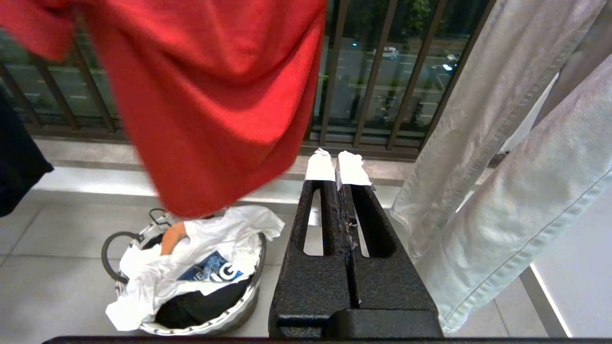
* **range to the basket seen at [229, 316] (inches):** 29.0
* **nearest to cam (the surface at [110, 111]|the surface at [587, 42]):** surface at [587, 42]
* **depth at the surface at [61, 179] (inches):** 49.7
